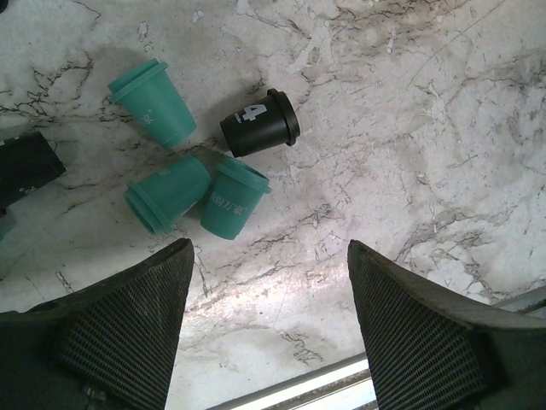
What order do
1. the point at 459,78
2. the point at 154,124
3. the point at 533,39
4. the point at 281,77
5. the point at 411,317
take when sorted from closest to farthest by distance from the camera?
the point at 411,317 → the point at 154,124 → the point at 281,77 → the point at 459,78 → the point at 533,39

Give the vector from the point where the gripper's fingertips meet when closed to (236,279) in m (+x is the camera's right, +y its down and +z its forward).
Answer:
(-0.018, 0.032, 0.076)

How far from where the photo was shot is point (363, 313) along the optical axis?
124 millimetres

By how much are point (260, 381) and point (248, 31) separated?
0.786ft

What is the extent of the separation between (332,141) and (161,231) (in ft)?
0.439

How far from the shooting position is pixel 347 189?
0.248 metres

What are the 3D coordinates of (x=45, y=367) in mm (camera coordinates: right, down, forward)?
(-40, 28, 58)

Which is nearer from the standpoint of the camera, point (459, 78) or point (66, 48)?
point (66, 48)

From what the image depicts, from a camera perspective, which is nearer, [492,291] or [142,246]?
[142,246]

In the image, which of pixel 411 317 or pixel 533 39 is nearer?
pixel 411 317

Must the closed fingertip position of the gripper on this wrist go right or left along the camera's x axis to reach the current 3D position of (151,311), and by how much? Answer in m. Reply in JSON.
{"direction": "left", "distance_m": 0.031}

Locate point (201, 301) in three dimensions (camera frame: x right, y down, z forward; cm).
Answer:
(-4.7, 6.2, 21.9)

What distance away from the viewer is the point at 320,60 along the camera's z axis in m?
0.234

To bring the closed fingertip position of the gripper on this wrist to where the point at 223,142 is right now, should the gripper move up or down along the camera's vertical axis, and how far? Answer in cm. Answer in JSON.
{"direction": "up", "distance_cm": 5.9}

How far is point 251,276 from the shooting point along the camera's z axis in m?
0.229

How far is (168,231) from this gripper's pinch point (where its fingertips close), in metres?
0.060

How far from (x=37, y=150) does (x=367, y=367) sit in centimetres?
26.9

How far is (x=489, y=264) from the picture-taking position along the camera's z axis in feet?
0.992

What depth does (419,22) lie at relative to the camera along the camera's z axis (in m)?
0.258

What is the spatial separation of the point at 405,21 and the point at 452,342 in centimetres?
26.5

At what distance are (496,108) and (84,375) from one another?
0.347 metres

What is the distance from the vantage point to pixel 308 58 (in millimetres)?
231

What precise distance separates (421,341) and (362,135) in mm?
197

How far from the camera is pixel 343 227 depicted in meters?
0.250

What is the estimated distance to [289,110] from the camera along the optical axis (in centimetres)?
19.2

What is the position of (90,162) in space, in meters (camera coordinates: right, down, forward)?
(-0.106, -0.025, 0.192)

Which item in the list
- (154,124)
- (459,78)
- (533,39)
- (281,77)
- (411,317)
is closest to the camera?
(411,317)
